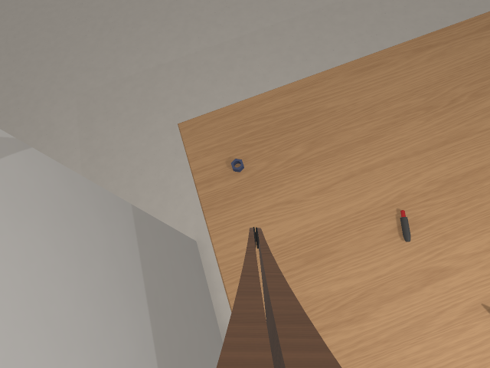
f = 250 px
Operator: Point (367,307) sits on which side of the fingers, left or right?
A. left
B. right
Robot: B.
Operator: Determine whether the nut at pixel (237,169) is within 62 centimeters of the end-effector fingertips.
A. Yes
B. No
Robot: A.
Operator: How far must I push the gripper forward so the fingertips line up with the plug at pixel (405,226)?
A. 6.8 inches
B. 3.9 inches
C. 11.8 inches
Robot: A.
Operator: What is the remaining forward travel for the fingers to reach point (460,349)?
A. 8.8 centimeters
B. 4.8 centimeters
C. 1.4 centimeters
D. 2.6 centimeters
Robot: A.
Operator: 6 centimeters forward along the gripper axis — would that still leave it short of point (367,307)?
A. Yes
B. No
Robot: A.
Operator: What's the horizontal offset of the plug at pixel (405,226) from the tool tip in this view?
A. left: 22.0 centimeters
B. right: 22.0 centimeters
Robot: B.
